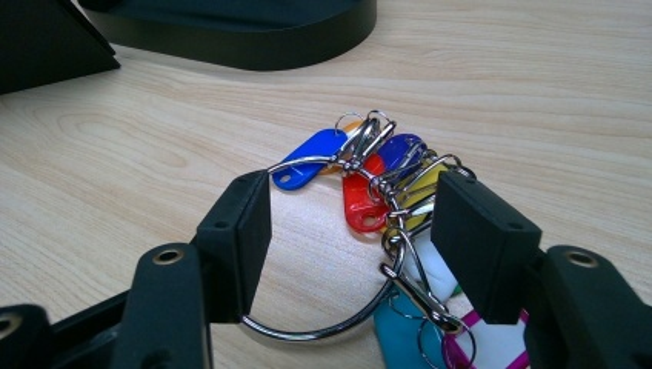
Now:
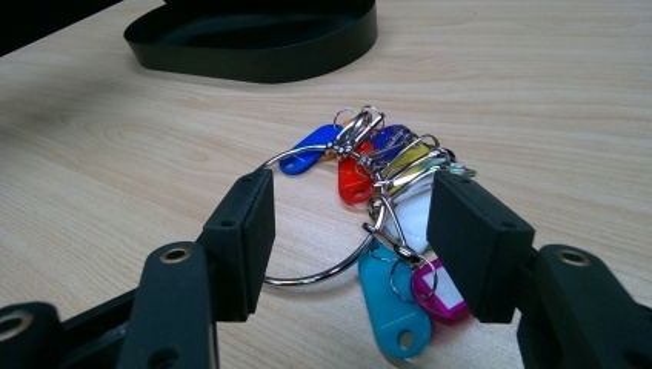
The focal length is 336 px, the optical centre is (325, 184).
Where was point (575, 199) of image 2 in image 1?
[610, 234]
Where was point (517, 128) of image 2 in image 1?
[539, 143]
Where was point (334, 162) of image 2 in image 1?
[337, 176]
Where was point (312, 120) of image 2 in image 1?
[308, 120]
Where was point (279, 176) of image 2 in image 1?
[273, 190]
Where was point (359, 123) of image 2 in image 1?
[366, 133]
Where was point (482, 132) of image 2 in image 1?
[501, 147]
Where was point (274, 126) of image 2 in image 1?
[264, 126]
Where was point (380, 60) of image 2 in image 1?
[382, 50]
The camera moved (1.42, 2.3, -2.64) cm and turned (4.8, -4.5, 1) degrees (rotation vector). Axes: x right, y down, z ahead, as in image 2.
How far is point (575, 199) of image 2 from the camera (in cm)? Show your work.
Match in image 1: (610, 234)
Lens distortion: small
Without the rotation = (610, 234) rotated by (-4.8, 4.5, -1) degrees = (665, 262)
Shift in x = 665 - 575 = 90 px
Pixels from centre = 665 - 325 = 340 px
Depth = (focal length × move right - pixels from centre × move ahead) / shift = (336 × 1.42 - 340 × (-2.64)) / 90 = (477.12 - (-897.6)) / 90 = 1374.72 / 90 = 15.3 cm
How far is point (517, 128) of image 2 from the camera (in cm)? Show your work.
Match in image 1: (539, 143)
Lens distortion: small
Without the rotation = (539, 143) rotated by (-4.8, 4.5, -1) degrees = (576, 166)
Shift in x = 576 - 517 = 59 px
Pixels from centre = 576 - 325 = 251 px
Depth = (focal length × move right - pixels from centre × move ahead) / shift = (336 × 1.42 - 251 × (-2.64)) / 59 = (477.12 - (-662.64)) / 59 = 1139.76 / 59 = 19.3 cm
